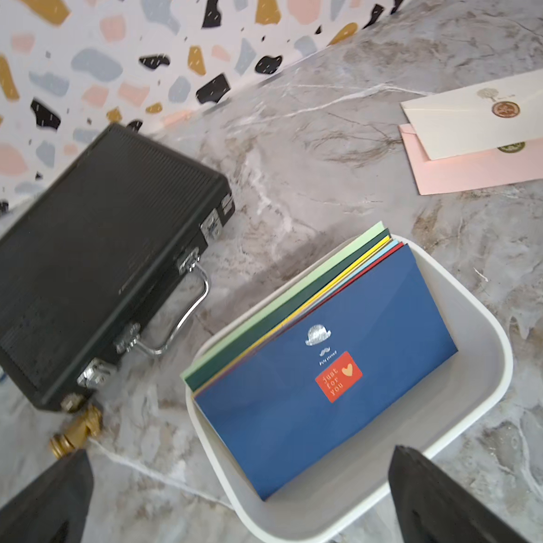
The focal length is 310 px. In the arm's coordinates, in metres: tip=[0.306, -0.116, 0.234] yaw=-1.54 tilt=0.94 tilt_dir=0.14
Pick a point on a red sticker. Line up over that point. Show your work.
Red sticker: pixel (340, 375)
Where the gripper would land: (277, 458)
Offset right in the image ≈ 0.060 m
Offset up in the image ≈ 0.060 m
Image right, in the arm's axes = (cos(yaw), sin(yaw)) = (cos(-1.54), sin(-1.54)) = (0.031, -1.000)
Image up, in the arm's axes = (-sin(yaw), cos(yaw)) = (1.000, 0.031)
Move = offset right * image right + offset up * image up = 0.060 * (0.031, -1.000) + 0.060 * (1.000, 0.031) = (0.062, -0.058) m
New position = tip + move = (0.306, -0.116) + (0.062, -0.058) = (0.368, -0.174) m
Length of the move = sqrt(0.062^2 + (-0.058)^2) = 0.085 m
Lined up already (within 0.02 m)? 0.085 >= 0.02, so no
